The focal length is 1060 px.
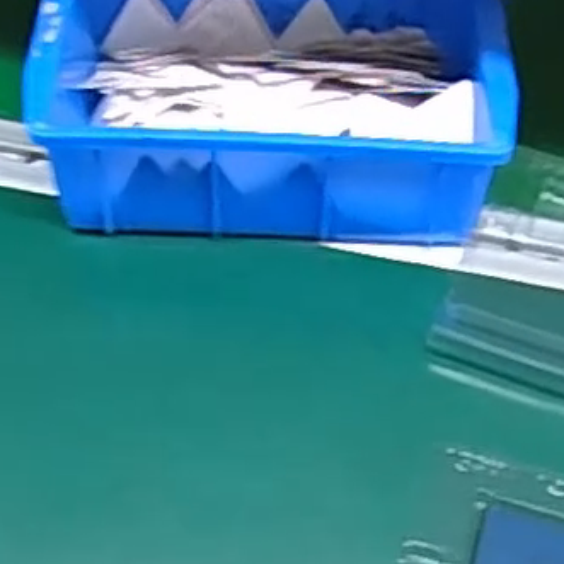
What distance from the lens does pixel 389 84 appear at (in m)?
0.49

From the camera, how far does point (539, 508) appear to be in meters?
0.40

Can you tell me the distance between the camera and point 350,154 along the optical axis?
44.1cm

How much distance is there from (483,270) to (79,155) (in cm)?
17.9

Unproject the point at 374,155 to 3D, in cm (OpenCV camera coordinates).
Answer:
(3.8, -5.1, 44.2)

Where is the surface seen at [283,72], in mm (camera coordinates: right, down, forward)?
(1, -95, 493)

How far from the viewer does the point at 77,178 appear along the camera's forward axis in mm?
452

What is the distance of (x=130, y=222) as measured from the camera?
469 mm

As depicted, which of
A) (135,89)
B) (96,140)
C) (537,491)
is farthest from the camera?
(135,89)

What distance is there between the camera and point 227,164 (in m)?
0.45

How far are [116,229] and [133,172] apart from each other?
1.34 inches

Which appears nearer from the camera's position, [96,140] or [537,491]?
[537,491]

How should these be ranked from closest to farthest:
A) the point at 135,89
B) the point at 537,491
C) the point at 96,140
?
1. the point at 537,491
2. the point at 96,140
3. the point at 135,89

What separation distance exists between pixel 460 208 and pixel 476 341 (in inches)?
2.49

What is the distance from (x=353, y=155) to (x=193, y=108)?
0.09m

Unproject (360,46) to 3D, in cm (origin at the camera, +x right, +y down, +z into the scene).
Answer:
(3.8, -11.1, 51.4)

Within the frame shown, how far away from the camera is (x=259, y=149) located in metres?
0.44

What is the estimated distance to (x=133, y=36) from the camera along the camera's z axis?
1.725ft

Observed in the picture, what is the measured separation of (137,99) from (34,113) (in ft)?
0.22

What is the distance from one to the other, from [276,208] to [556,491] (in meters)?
0.17

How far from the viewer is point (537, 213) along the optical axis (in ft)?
1.64

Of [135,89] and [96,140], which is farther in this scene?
[135,89]
